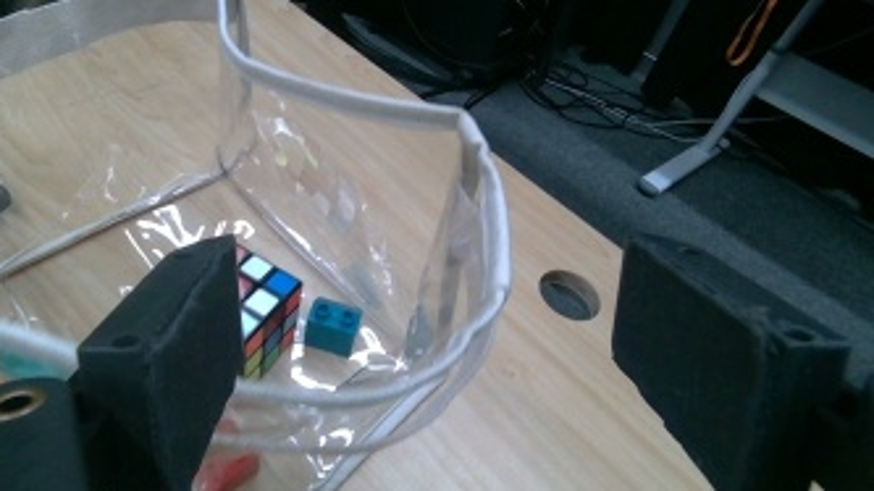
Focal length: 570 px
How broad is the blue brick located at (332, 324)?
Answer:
It's about 1.3 in across.
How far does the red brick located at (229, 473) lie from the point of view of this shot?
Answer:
I'd say 11.6 in.
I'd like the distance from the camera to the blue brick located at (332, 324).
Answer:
Approximately 13.8 in.
